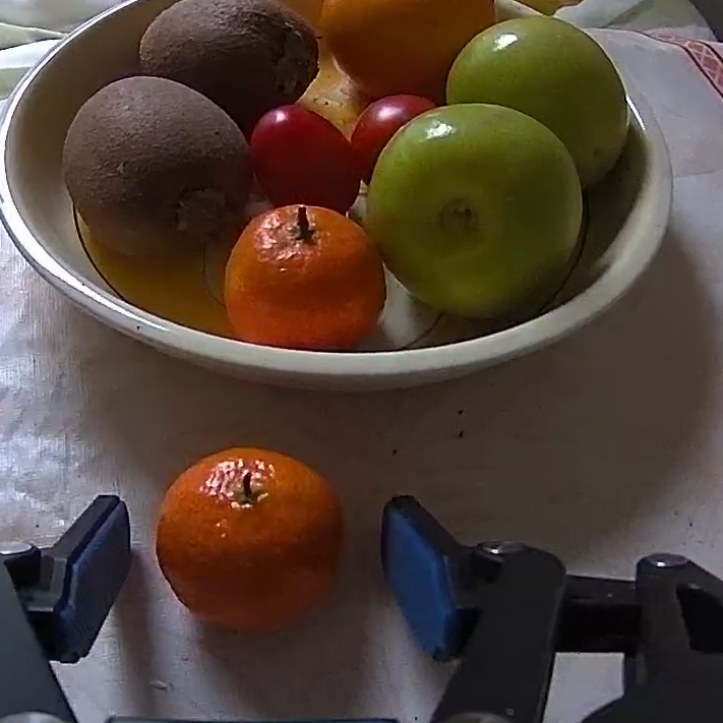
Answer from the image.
<question>For reaching the bowl at pixel [44, 105], does the mandarin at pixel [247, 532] go up or down in the picture? Format: JSON</question>
<answer>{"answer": "up"}</answer>
<question>Compared with 1.4 centimetres, is the mandarin wider? Format: JSON</question>
<answer>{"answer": true}</answer>
<question>Which direction, right or left, gets the bowl at pixel [44, 105] over to the mandarin? Format: JSON</question>
<answer>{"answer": "right"}</answer>
<question>Thinking about the bowl at pixel [44, 105], would the mandarin need to go farther away from the camera or closer to the camera to end up in the same spot? Format: JSON</question>
<answer>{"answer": "farther"}</answer>
